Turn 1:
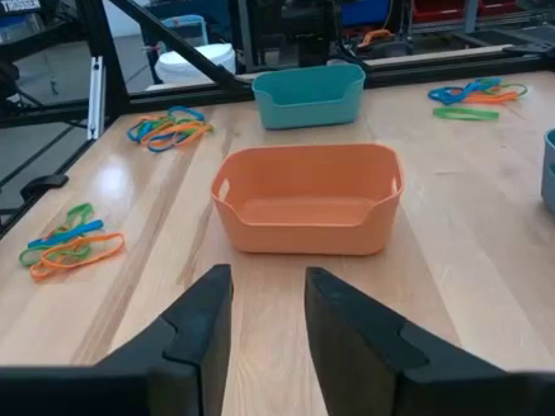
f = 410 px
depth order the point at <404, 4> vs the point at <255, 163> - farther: point at <404, 4>
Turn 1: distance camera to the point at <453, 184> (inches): 17
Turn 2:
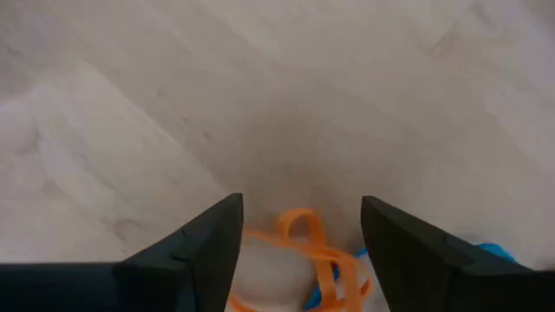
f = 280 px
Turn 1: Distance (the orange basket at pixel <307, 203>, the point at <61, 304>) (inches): 9
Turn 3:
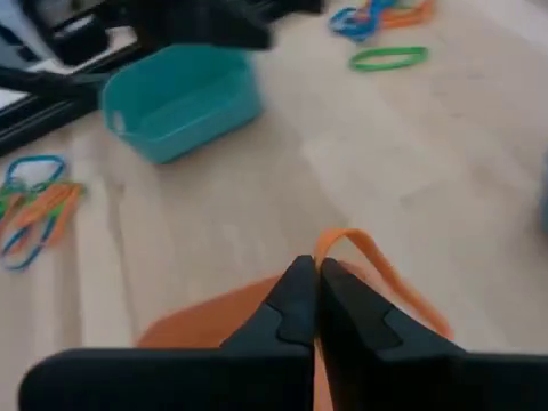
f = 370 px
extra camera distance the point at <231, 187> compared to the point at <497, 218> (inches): 3
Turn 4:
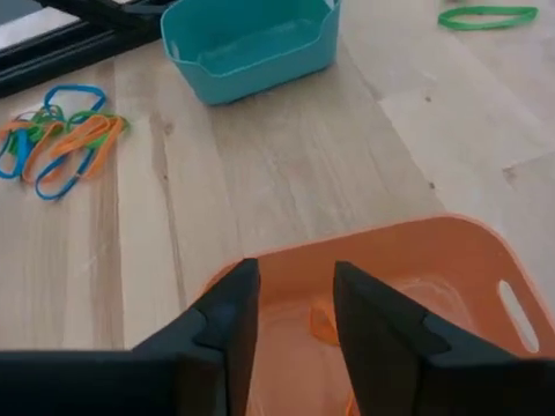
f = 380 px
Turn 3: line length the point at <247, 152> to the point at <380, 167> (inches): 5
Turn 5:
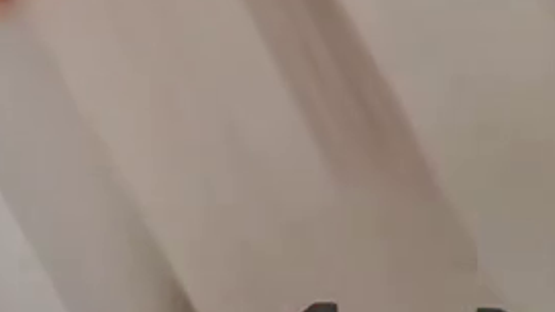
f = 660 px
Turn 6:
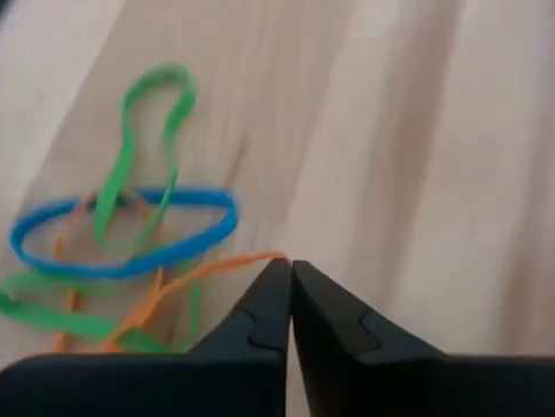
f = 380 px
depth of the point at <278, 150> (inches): 6
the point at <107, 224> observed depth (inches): 5
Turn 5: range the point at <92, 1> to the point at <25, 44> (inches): 1
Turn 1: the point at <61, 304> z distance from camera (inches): 13
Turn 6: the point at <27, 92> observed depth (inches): 6
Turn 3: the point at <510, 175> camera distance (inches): 11
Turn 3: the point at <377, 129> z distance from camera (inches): 13
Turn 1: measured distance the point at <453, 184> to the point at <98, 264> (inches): 14
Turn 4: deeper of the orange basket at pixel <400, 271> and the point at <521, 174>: point at <521, 174>
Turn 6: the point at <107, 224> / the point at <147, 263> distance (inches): 1
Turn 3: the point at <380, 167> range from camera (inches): 12
